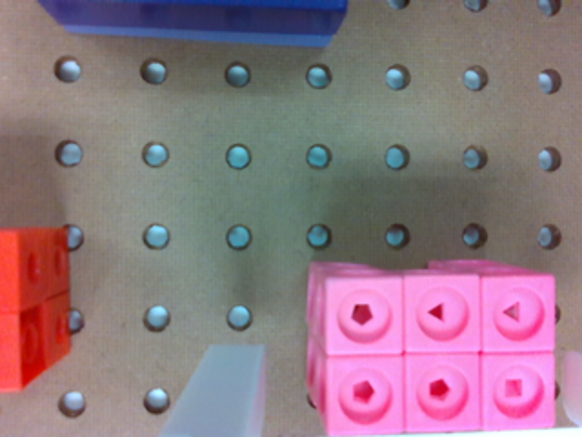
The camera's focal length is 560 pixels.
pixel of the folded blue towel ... No folded blue towel visible.
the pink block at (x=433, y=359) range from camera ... 14.1 centimeters.
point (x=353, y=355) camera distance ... 13.9 centimeters.
